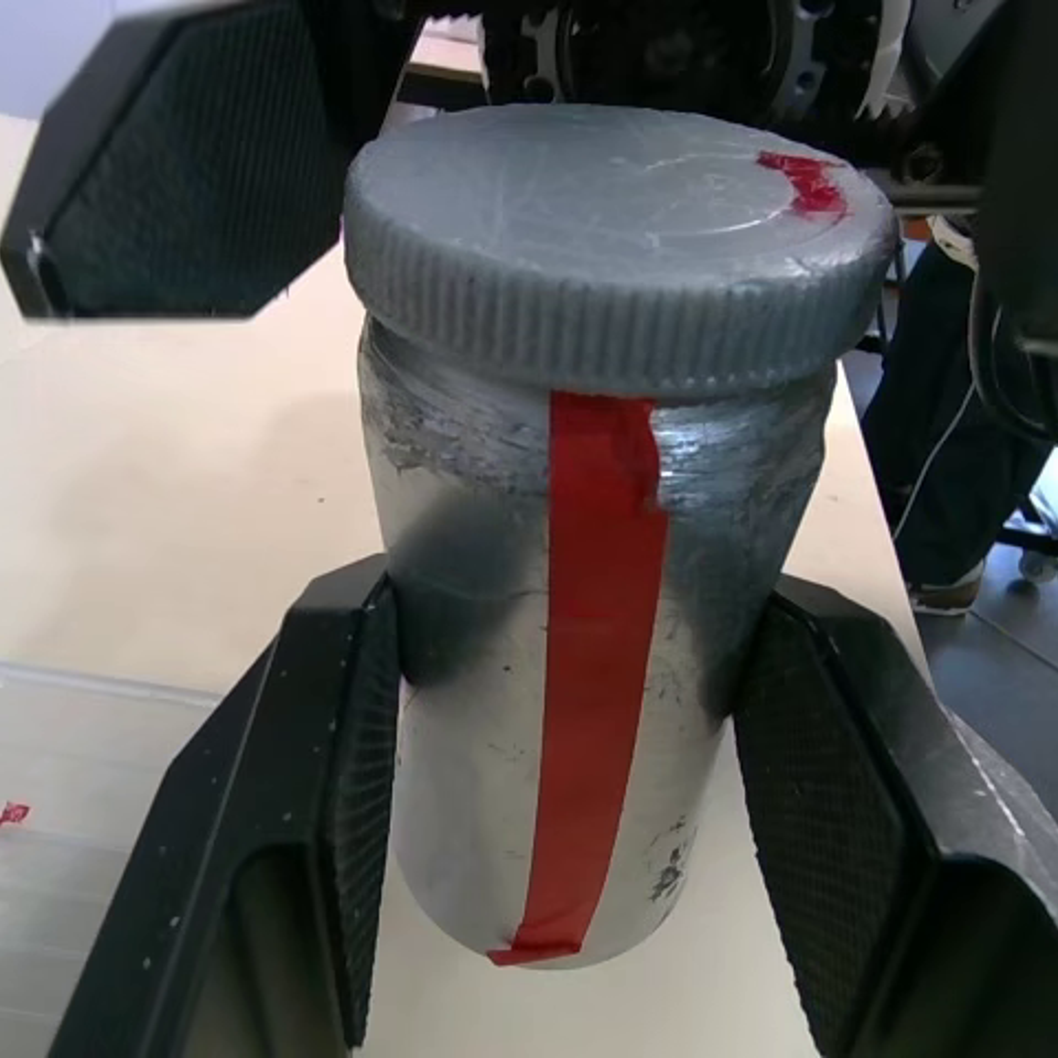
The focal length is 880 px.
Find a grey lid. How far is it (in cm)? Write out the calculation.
Location: (563, 247)
Opposite edges: (347, 231), (884, 270)
Size in pixels = √((884 − 347)² + (270 − 231)²) = 538 px
Physical size ≈ 4.1 cm
Depth = focal length × physical size ÷ size in pixels = 880 × 4.1 ÷ 538 = 6.7 cm
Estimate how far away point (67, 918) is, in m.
0.17
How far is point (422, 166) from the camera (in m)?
0.07
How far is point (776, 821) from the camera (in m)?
0.08
